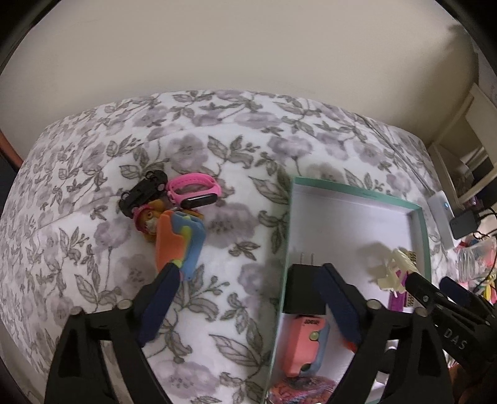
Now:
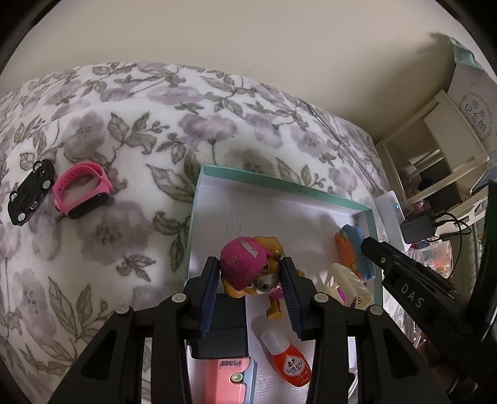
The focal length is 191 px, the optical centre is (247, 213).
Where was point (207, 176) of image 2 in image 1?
[297, 185]
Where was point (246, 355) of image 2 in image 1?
[324, 313]
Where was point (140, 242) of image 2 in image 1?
[248, 232]
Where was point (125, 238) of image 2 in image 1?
[236, 229]
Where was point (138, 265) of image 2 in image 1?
[246, 249]
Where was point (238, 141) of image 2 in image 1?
[315, 157]
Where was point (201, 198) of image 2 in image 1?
[294, 201]
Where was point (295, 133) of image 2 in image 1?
[357, 146]
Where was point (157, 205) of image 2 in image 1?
[260, 206]
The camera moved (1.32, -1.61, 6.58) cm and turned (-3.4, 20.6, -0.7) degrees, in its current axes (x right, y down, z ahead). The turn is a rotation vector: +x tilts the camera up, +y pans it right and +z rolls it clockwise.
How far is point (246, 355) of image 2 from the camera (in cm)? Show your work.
Match in image 1: (324, 313)
Lens distortion: too large to triangulate
Estimated depth ≈ 11.1 cm
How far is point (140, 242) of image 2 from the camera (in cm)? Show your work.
Match in image 1: (248, 232)
Lens distortion: too large to triangulate
Estimated depth ≈ 14.1 cm
